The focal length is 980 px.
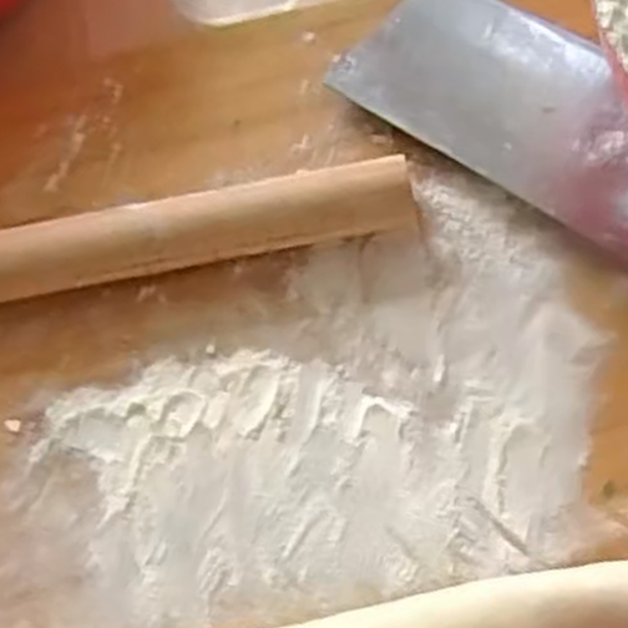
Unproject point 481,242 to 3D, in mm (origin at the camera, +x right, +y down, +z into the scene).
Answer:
(63, -27, 366)

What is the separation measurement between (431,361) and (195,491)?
0.092m

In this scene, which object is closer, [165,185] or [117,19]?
[165,185]

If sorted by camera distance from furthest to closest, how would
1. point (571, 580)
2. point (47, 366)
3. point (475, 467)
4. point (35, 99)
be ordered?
point (35, 99), point (47, 366), point (475, 467), point (571, 580)

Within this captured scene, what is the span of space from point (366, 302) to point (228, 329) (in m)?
0.051

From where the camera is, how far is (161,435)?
1.161 ft

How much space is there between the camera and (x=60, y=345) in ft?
1.221

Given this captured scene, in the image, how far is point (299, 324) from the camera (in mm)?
364

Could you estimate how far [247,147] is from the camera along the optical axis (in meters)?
0.397

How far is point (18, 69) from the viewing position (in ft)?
1.453

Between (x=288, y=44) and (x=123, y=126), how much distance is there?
0.252ft

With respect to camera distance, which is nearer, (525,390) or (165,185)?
(525,390)

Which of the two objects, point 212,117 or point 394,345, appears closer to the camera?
point 394,345

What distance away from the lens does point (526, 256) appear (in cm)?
36.1

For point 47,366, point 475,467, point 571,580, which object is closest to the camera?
point 571,580

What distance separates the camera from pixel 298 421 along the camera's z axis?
349 mm

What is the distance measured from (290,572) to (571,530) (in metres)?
0.092

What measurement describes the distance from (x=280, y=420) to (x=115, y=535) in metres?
0.065

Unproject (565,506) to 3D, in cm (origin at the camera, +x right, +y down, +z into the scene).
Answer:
(8.3, 6.3, 32.8)

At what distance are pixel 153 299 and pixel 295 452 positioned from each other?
81 millimetres

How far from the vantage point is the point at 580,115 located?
375mm

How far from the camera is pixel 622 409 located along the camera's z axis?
1.099 feet

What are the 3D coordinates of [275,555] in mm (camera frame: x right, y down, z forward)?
(-11, 77, 334)
